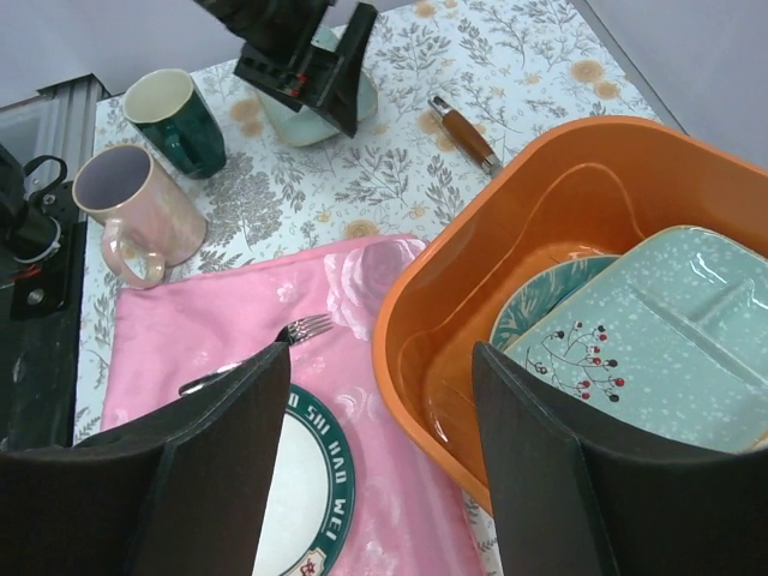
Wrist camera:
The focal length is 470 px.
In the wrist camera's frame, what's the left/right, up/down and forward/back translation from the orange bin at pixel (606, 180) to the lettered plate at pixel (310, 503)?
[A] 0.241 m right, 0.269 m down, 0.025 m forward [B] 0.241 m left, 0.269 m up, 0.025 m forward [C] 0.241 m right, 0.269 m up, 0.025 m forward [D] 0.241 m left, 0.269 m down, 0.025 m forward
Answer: D
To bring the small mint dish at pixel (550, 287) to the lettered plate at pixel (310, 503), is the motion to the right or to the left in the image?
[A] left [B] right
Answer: A
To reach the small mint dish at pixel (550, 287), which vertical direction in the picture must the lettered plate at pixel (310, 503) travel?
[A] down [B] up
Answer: B
